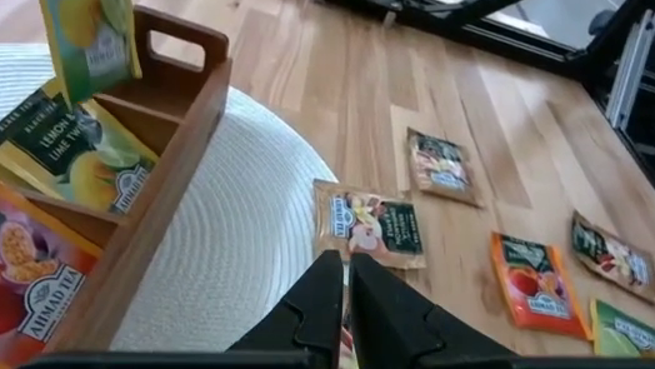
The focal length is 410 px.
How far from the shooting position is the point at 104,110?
0.740 feet

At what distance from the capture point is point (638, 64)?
0.55 metres

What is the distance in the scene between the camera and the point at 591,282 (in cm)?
32.3

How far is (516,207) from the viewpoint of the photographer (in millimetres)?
359

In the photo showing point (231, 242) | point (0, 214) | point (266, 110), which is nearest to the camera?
point (0, 214)

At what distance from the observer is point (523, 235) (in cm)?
33.5

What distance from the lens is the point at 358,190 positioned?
0.998ft

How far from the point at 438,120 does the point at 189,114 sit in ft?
0.87

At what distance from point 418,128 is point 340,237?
0.574 ft

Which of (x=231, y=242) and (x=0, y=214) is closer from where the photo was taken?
(x=0, y=214)

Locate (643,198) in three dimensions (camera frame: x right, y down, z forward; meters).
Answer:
(0.335, 0.015, 0.436)

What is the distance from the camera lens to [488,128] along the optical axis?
1.444 ft

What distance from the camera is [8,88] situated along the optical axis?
0.28 m

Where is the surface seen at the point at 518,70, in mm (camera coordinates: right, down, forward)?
(263, -157, 572)

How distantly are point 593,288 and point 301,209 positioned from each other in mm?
238

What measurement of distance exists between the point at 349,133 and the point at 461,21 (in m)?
0.31

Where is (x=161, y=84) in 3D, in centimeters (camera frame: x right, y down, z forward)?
(-12.3, -7.4, 29.8)

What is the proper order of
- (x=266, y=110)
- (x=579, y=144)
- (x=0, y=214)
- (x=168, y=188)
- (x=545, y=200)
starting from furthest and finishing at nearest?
(x=579, y=144) > (x=545, y=200) > (x=266, y=110) > (x=168, y=188) > (x=0, y=214)

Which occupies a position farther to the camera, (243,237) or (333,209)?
(333,209)

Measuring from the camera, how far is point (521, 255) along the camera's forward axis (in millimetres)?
312

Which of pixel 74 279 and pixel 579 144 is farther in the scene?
pixel 579 144

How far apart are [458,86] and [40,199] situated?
43.5cm

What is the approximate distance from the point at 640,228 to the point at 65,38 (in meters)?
0.48
